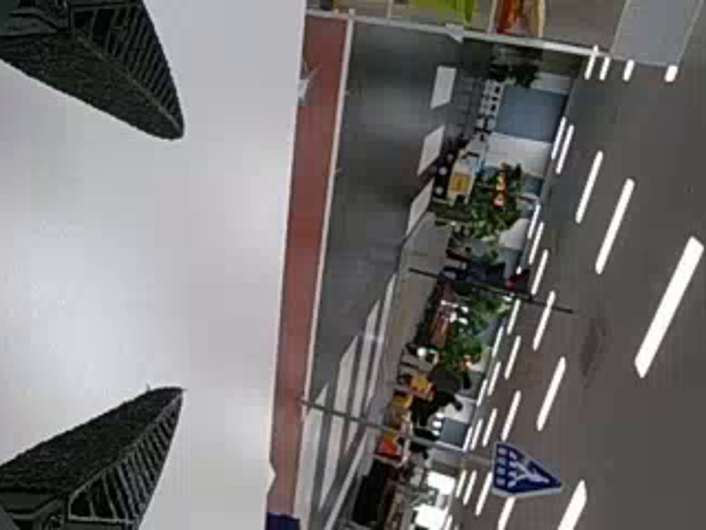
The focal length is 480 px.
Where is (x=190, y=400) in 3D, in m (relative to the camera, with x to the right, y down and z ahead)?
(-0.148, 0.125, 0.446)

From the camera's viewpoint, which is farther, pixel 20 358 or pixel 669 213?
pixel 669 213

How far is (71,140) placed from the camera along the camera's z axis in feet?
0.834

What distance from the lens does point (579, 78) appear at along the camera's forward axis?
11.625m

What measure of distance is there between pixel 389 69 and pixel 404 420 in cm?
662.6

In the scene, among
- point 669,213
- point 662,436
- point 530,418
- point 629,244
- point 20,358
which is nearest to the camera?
point 20,358

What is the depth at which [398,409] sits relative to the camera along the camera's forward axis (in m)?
8.662

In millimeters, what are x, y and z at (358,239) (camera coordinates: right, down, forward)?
(56, -229, 4315)

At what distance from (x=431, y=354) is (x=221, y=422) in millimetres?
10033

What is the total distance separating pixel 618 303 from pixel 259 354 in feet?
18.133

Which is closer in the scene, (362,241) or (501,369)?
(362,241)

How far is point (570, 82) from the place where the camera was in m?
11.628

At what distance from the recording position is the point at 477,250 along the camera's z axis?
10592 mm

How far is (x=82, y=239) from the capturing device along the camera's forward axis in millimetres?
279

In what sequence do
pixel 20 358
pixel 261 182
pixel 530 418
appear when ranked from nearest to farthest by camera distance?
pixel 20 358 → pixel 261 182 → pixel 530 418

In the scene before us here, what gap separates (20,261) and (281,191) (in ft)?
0.978

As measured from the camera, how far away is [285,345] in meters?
3.231

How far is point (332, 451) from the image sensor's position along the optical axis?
5.396 m

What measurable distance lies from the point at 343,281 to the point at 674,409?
2.757 m

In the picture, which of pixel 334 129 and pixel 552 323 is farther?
pixel 552 323

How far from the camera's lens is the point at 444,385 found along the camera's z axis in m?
10.001

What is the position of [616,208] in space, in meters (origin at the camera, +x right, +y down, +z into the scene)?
(3.395, -0.725, 5.959)

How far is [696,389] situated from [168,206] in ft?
12.916
